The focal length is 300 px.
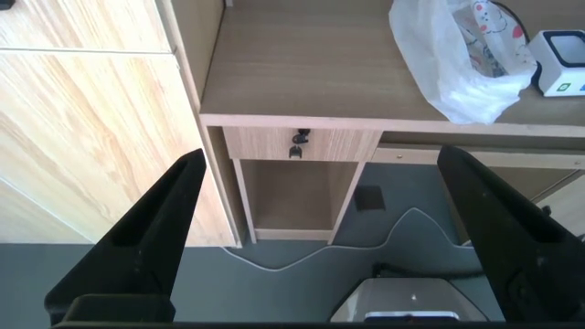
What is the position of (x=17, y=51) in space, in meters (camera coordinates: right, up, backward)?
(-0.341, 0.146, -0.372)

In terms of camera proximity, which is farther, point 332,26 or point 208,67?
point 332,26

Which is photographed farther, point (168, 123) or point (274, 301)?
point (274, 301)

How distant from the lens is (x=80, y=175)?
1.969ft

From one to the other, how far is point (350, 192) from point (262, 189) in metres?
0.37

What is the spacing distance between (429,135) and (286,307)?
2.157 feet

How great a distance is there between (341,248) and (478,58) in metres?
0.68

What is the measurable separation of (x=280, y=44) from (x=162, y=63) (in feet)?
0.82

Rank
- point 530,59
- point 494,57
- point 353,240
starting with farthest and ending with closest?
point 353,240, point 494,57, point 530,59

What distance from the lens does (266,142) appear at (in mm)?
524

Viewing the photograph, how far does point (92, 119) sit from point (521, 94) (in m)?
0.71

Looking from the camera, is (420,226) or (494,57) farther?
(420,226)

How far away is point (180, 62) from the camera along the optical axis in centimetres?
39.2

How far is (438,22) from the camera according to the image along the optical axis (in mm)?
470

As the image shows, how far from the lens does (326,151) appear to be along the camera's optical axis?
21.88 inches

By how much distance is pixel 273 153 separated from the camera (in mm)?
549

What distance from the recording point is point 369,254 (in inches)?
39.85

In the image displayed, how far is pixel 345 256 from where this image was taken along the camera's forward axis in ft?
3.30

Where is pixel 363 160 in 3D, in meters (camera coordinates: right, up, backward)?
(0.134, 0.017, -0.582)

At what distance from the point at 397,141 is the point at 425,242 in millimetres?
632

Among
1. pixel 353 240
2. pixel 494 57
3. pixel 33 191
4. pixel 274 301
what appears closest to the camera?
pixel 494 57

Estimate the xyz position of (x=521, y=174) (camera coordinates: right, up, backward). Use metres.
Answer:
(0.586, -0.012, -0.775)

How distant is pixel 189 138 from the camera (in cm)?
50.0
